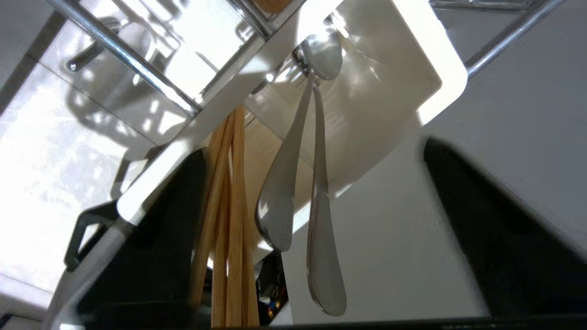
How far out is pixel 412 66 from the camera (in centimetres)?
14.9

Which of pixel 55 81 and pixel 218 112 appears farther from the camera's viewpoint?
pixel 55 81

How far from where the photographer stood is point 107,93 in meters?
0.671

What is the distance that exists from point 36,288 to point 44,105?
616 millimetres

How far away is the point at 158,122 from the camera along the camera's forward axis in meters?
0.722

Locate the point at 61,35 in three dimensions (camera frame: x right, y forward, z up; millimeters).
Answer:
(-468, 602, 269)

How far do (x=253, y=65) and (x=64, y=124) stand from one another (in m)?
0.764

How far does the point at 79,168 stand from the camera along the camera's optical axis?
74.2cm

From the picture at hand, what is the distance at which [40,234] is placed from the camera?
816 millimetres

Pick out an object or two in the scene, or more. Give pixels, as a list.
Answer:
- spoon (321, 256)
- white caddy (404, 83)

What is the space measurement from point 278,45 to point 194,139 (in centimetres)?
5.5

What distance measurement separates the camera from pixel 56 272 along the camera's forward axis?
887mm

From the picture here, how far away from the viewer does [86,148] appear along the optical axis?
2.367 ft

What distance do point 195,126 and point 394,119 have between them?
10.1cm

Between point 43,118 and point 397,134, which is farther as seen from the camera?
point 43,118

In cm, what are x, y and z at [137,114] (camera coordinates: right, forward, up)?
(-36.7, 70.5, 12.8)

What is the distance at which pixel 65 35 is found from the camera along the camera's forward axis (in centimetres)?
60.3
